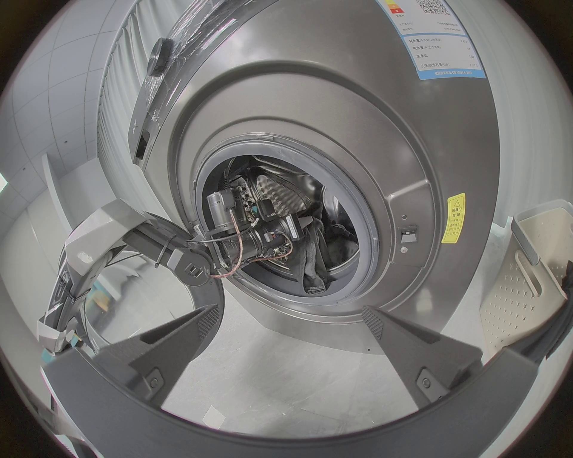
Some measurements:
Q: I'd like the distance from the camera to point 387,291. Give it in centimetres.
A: Around 19 centimetres.
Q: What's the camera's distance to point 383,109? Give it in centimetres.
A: Around 9 centimetres.
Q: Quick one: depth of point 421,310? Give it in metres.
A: Around 0.18 metres.
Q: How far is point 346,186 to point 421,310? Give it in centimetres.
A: Around 24 centimetres.
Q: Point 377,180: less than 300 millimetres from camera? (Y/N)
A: Y.
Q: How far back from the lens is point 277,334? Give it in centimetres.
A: Around 57 centimetres.
